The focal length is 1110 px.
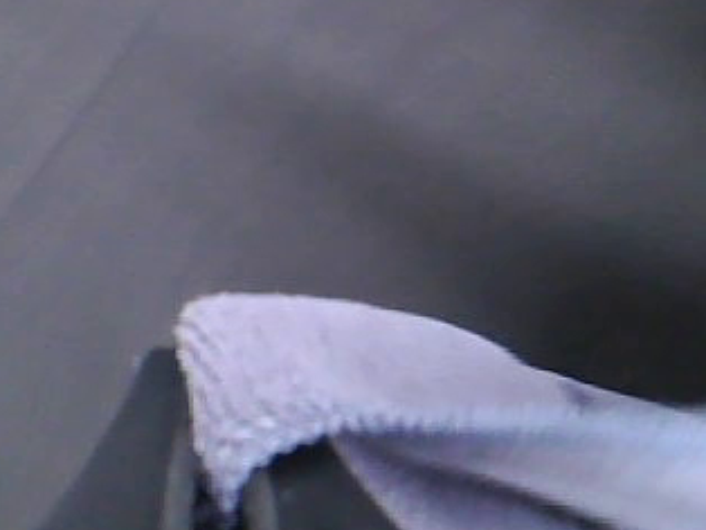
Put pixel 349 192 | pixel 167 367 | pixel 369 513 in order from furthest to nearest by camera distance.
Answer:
pixel 349 192 > pixel 167 367 > pixel 369 513

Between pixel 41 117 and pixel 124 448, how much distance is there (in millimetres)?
500

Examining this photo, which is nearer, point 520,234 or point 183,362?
point 183,362

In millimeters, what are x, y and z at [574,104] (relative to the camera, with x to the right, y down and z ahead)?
(100, -74, 518)

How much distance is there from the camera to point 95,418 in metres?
0.517

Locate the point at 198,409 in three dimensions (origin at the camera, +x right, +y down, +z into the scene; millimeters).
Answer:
(-14, 13, 102)

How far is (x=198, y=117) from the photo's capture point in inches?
21.64

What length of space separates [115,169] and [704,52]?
28.1 centimetres

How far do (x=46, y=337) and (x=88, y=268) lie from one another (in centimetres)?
3.9

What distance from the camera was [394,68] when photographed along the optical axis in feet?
1.768

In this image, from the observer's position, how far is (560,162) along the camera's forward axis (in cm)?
51.2

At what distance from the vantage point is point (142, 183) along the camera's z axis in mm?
546

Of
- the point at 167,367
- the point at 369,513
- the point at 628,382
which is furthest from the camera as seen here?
the point at 628,382

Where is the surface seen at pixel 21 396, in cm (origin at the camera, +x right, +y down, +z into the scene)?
(-15.8, 6.3, 52.6)

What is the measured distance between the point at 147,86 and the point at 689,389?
0.287m

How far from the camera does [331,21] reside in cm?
55.2

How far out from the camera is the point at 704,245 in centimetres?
49.2

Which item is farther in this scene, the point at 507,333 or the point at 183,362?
the point at 507,333

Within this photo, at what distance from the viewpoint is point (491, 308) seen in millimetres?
500

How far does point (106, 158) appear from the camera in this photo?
55.2 cm

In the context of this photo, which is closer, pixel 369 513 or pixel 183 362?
pixel 369 513

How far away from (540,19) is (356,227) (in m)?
0.132

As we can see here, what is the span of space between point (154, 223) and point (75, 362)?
77 mm
